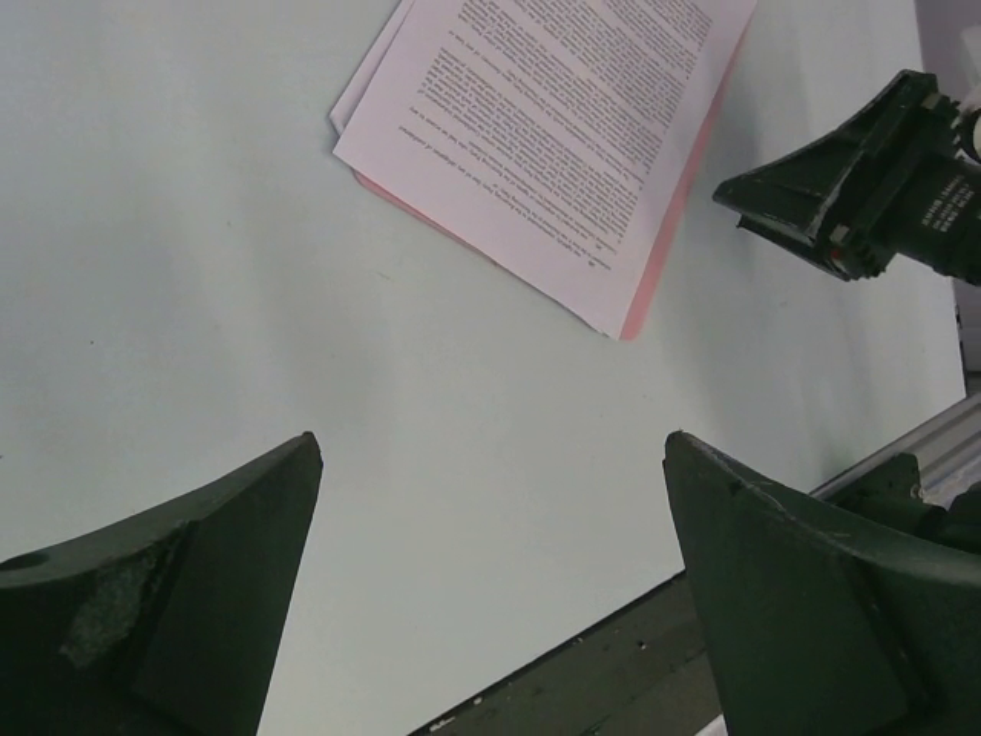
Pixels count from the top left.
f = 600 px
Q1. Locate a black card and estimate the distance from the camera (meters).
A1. Not in this picture.

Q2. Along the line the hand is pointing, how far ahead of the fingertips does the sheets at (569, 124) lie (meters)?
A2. 0.286 metres.

